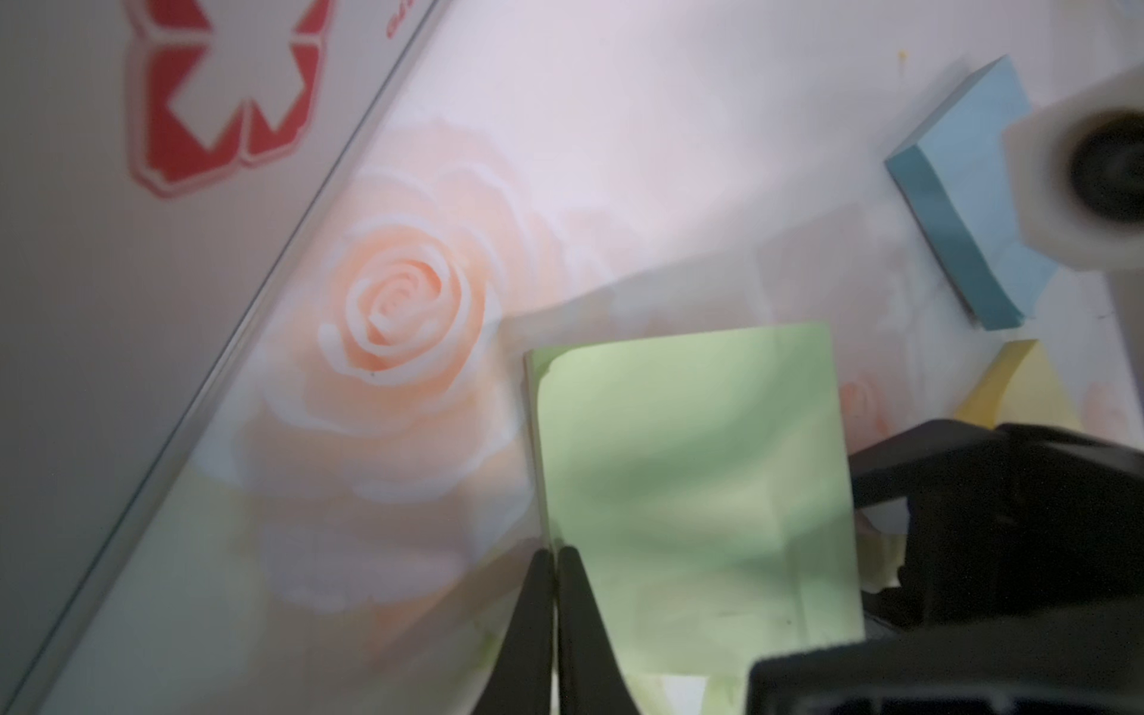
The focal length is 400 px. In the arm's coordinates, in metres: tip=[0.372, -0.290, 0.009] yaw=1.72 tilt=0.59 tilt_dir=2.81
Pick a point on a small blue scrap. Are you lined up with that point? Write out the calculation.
Small blue scrap: at (947, 167)
Going straight down, the gripper lands at: (552, 559)
Error right in the picture ≈ 0.148 m
Error up in the picture ≈ 0.113 m
Picture right, in the arm's axes = (cos(yaw), sin(yaw)) = (cos(1.72), sin(1.72)) = (-0.149, 0.989)
Picture up, in the arm's axes = (-sin(yaw), cos(yaw)) = (-0.989, -0.149)
Move = error right * picture right + error up * picture up = 0.148 * (-0.149, 0.989) + 0.113 * (-0.989, -0.149) = (-0.134, 0.130) m
Target = tip + move = (0.372, -0.290) + (-0.134, 0.130) = (0.238, -0.160) m
Length of the move = sqrt((-0.134)^2 + 0.130^2) = 0.187 m
Lined up (within 0.02 m)? 0.187 >= 0.02, so no
